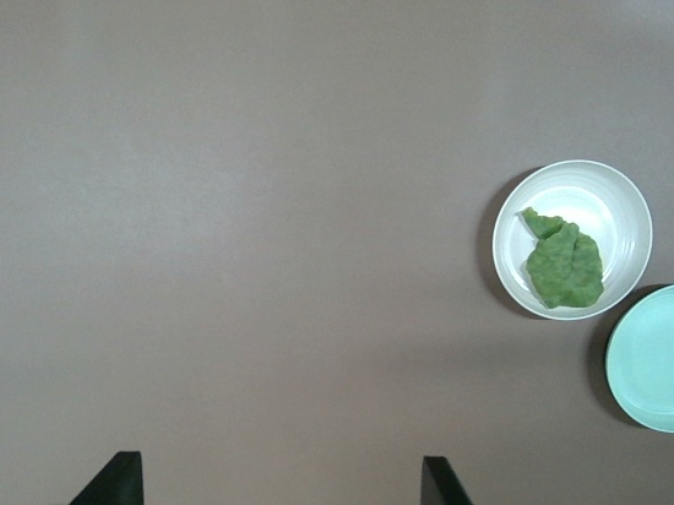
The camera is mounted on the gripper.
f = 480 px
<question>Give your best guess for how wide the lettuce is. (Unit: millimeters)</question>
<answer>91 mm</answer>
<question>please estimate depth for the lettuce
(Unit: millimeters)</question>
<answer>588 mm</answer>
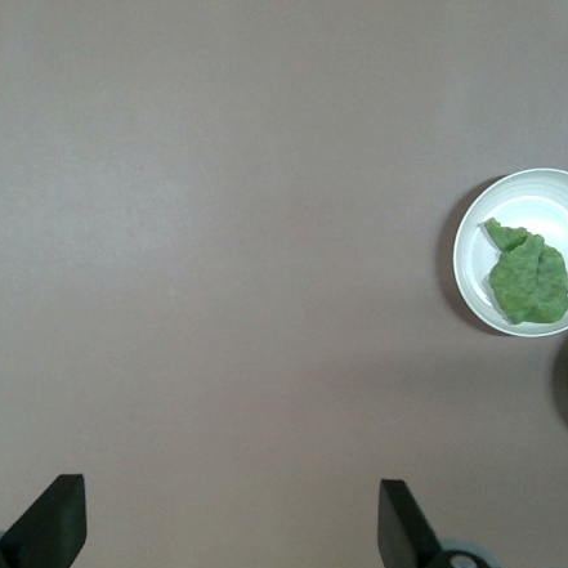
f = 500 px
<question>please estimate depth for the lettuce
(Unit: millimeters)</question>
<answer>587 mm</answer>
